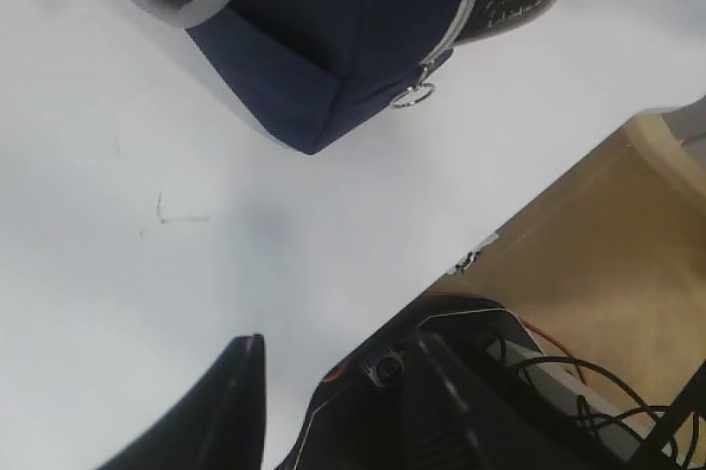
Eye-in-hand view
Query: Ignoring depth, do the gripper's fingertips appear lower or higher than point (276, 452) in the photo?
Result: The gripper's fingertips are higher in the photo.
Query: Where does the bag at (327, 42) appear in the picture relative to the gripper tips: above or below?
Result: In the picture, the bag at (327, 42) is above the gripper tips.
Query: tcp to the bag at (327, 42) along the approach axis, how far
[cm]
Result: About 17.2 cm, forward only.
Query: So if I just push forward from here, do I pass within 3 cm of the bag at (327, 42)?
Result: Nope.
